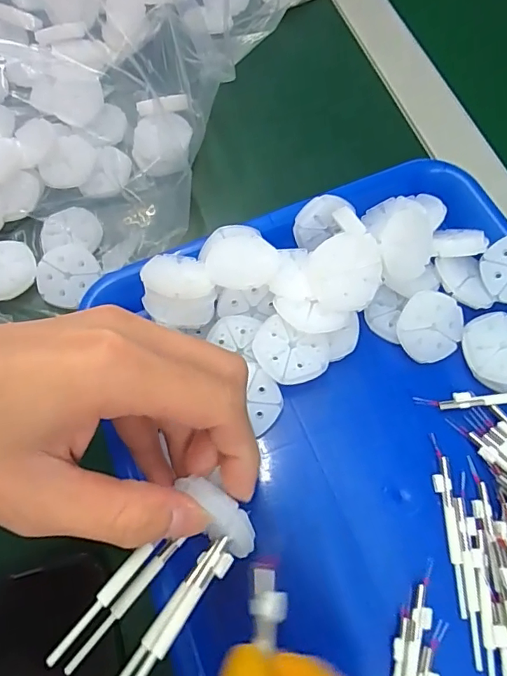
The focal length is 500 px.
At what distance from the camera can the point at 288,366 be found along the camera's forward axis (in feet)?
0.84

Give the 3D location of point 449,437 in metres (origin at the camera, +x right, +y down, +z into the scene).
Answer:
(0.101, 0.050, 0.271)

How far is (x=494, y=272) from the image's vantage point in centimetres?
28.0

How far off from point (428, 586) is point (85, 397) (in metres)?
0.19

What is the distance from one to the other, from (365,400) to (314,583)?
0.303 ft

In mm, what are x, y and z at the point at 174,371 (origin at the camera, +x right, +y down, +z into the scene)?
(-28, 11, 174)

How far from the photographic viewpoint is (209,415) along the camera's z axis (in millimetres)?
175

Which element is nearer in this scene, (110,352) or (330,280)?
(110,352)

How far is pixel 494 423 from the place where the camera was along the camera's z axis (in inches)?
10.70

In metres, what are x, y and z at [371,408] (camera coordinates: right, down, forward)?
(0.063, 0.037, 0.277)

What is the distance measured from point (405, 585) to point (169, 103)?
310 mm

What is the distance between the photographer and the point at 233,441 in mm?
181

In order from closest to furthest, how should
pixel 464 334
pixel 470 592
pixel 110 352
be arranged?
pixel 110 352
pixel 470 592
pixel 464 334

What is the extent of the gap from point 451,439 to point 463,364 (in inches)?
1.62

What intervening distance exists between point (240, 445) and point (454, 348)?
155 millimetres

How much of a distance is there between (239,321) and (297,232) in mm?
65

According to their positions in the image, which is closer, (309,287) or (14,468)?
(14,468)

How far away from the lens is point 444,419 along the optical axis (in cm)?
27.4

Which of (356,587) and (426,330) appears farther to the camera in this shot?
(426,330)

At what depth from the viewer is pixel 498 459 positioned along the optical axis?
26.2cm

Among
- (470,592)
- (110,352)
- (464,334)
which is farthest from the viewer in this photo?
(464,334)

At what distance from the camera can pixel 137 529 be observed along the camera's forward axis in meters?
0.18

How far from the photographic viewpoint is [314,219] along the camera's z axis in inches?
11.27
